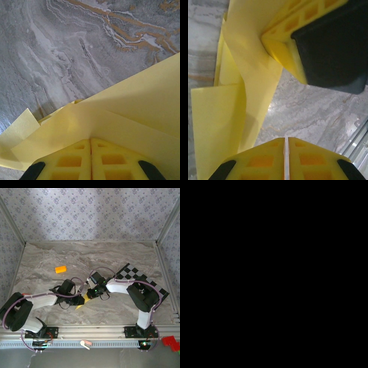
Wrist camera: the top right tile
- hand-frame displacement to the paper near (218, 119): Left by 4.0 cm, up by 1.9 cm and forward by 0.1 cm.
